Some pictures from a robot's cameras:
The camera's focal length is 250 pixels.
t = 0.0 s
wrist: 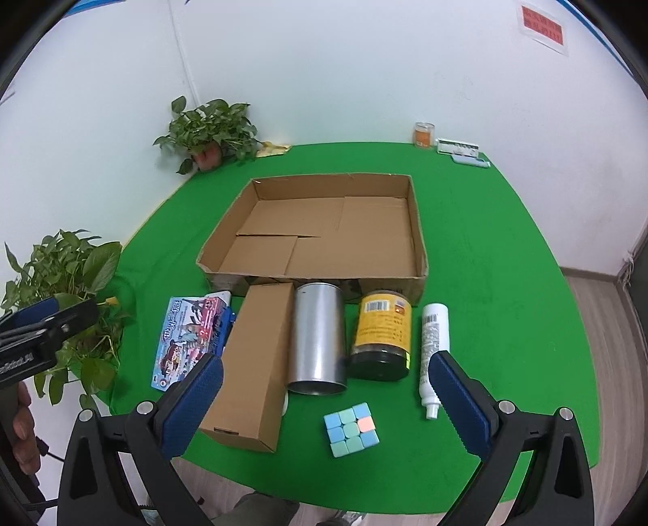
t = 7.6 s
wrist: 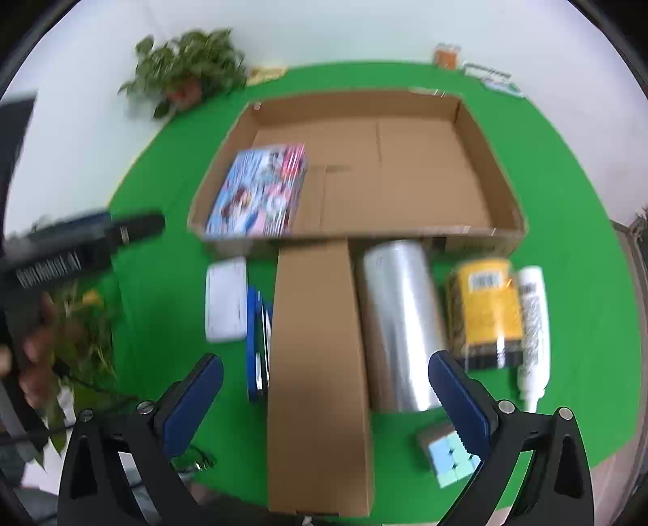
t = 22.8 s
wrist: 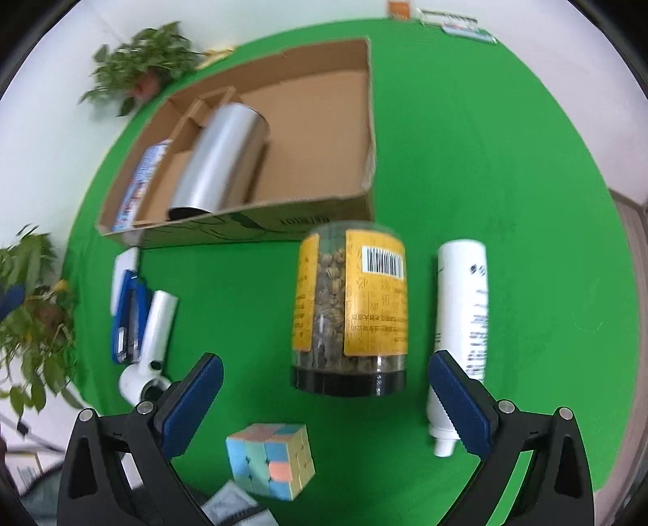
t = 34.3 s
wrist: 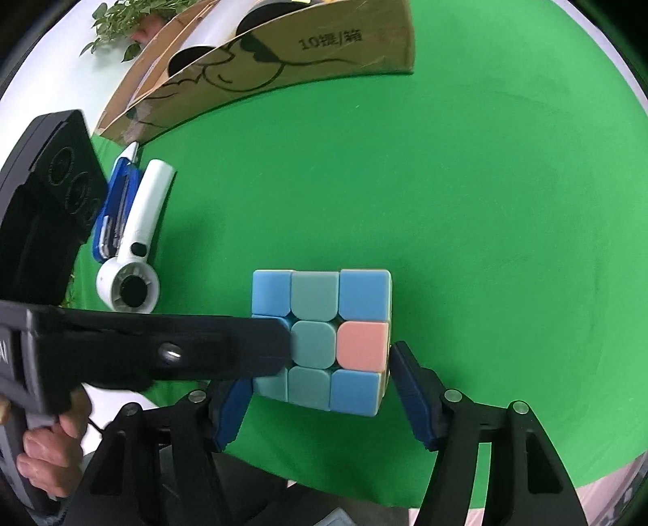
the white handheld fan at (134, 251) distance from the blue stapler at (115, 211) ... 0.080 meters.
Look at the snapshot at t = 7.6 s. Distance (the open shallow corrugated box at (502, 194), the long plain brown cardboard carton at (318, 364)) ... 0.344 meters.
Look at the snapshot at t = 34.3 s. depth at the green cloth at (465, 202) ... 0.132 meters.
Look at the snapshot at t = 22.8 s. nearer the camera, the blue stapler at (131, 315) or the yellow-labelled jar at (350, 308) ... The yellow-labelled jar.
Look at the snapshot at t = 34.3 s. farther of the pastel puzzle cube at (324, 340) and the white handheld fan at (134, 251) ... The white handheld fan.
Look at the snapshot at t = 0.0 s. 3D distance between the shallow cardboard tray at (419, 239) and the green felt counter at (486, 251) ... 0.189 meters.
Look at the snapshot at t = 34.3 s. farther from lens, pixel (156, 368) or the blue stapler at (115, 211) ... The blue stapler at (115, 211).
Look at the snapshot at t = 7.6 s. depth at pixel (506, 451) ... 0.042 meters.
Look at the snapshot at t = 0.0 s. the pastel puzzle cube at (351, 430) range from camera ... 0.254 meters.
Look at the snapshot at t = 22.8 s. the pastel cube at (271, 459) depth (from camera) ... 0.169 meters.
